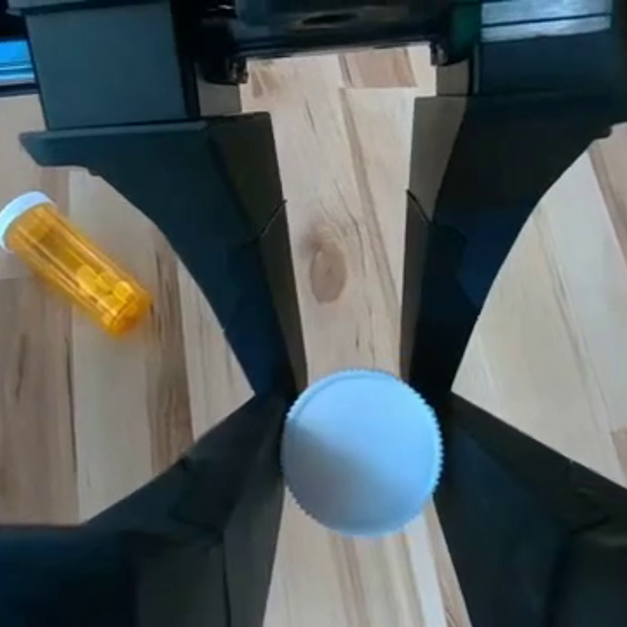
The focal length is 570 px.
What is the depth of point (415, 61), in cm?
30.0
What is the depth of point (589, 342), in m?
0.262
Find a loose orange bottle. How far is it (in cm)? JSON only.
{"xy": [70, 267], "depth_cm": 22.1}
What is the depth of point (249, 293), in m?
0.095
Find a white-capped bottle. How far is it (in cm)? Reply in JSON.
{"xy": [361, 457], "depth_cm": 8.9}
